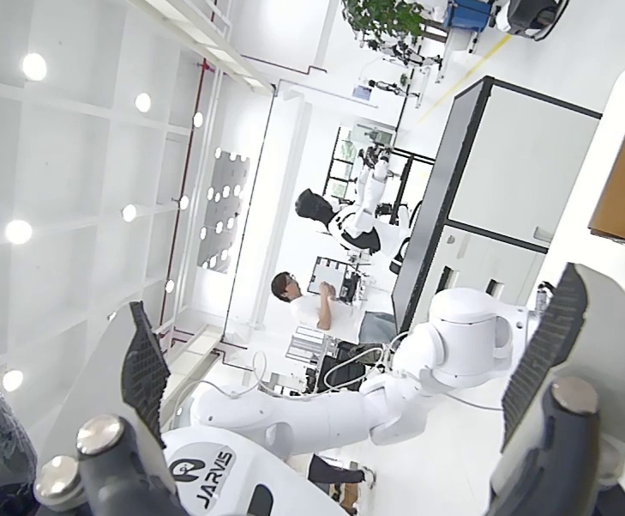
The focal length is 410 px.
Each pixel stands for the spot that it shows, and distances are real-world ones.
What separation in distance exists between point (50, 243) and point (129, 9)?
2.565m

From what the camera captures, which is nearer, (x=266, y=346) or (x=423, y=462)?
(x=423, y=462)

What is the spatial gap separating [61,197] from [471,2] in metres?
4.522

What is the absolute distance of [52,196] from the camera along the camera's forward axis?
4143mm

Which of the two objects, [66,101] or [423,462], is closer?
[423,462]

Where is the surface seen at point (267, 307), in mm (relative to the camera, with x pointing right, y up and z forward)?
(-797, -846, 6702)

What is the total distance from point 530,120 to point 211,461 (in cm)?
104.1

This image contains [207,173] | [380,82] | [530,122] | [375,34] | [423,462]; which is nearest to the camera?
[530,122]

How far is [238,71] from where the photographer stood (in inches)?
235.67

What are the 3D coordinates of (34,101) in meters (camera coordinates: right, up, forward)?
(-2.321, 1.282, 3.691)

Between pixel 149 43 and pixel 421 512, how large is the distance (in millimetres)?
5558

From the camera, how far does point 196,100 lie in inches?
247.00

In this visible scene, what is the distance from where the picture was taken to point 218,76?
635.4 centimetres

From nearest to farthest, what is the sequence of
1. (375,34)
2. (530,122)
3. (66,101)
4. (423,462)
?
(530,122), (423,462), (66,101), (375,34)

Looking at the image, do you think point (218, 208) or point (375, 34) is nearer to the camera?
point (375, 34)

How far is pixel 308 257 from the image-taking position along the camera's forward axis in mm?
6593

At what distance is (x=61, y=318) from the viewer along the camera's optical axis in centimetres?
445.8

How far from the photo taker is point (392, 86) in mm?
5706

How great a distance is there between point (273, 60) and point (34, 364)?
4.890 m

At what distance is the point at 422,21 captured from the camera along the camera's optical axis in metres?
4.271

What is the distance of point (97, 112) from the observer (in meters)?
4.381

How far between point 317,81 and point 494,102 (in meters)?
5.664

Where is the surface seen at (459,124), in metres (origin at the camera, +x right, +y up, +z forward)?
(0.392, 0.361, 1.111)
